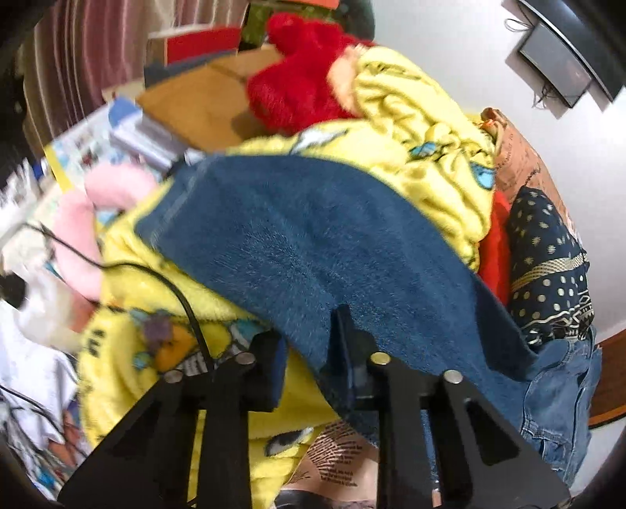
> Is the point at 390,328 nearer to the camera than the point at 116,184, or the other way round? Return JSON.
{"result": "point at 390,328"}
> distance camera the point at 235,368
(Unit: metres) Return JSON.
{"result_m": 0.068}
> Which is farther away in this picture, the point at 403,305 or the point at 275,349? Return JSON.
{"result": "point at 403,305"}
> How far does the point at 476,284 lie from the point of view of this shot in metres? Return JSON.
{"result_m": 0.154}
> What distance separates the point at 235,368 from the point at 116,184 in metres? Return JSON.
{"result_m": 0.271}
